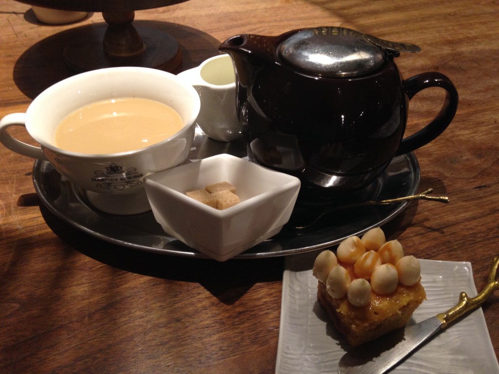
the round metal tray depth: 53.5 cm
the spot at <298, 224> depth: 56.1 cm
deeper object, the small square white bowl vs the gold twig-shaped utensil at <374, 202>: the gold twig-shaped utensil
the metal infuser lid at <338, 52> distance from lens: 51.8 cm
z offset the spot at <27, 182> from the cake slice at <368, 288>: 15.0 cm
